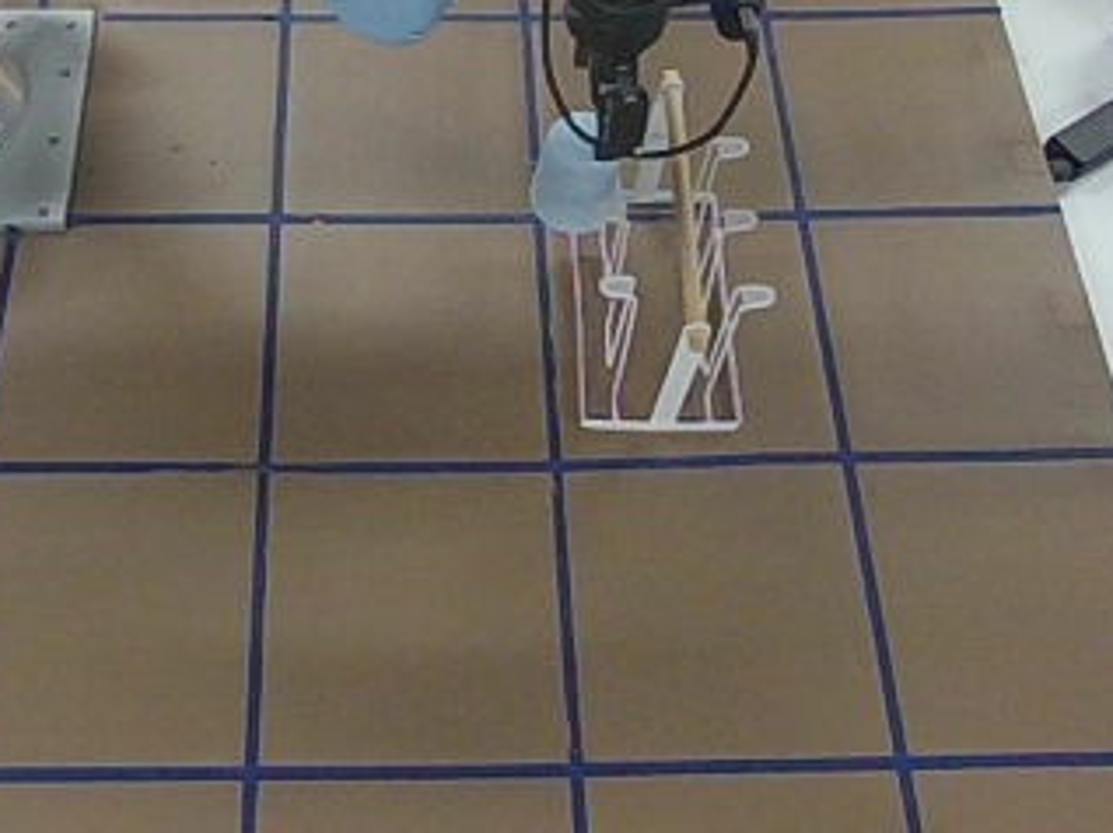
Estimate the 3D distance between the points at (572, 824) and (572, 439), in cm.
29.8
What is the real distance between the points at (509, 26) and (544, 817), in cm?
74.0
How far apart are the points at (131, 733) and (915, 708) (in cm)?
58.5
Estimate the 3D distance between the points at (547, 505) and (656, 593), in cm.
10.8
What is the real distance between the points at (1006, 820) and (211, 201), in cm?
80.8
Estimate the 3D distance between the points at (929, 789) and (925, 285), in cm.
42.9
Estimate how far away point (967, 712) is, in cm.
96.3
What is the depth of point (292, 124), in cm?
123.6
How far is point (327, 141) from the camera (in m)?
1.23
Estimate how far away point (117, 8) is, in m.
1.31
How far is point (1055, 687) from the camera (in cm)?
97.3
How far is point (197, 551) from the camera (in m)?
1.03
